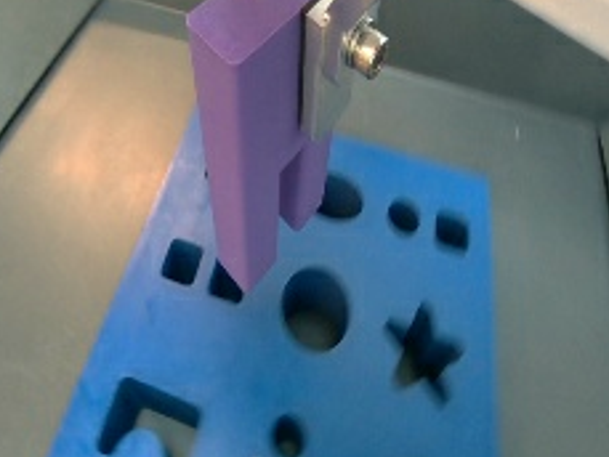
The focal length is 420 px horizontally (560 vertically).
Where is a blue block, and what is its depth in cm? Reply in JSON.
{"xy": [357, 375], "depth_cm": 23.8}
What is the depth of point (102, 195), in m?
0.358
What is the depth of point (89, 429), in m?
0.224
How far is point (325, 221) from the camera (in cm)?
28.7
